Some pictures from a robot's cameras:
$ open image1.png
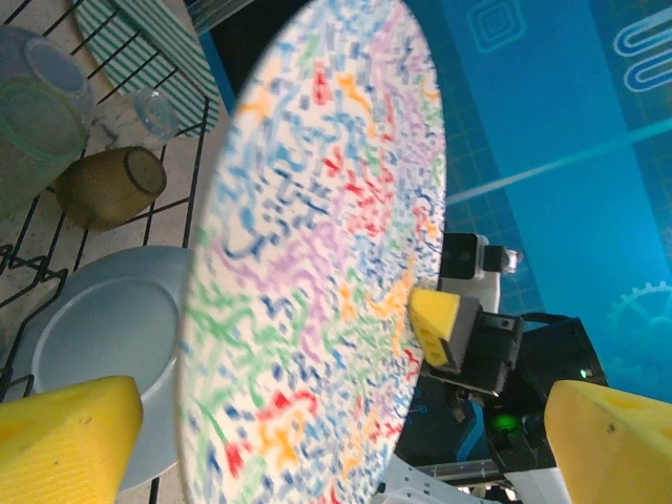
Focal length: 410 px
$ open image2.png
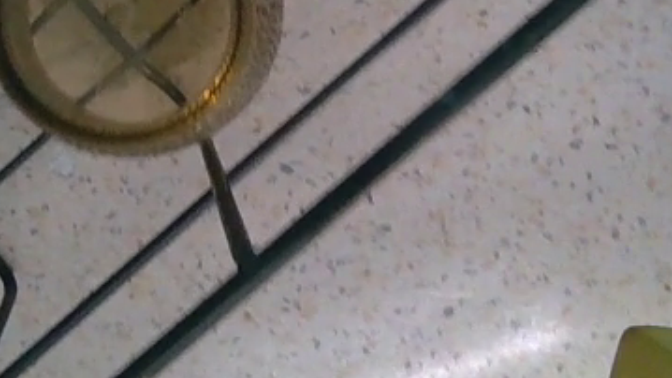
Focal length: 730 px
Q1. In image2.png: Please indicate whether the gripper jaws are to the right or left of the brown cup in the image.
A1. right

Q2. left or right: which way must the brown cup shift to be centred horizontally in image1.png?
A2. right

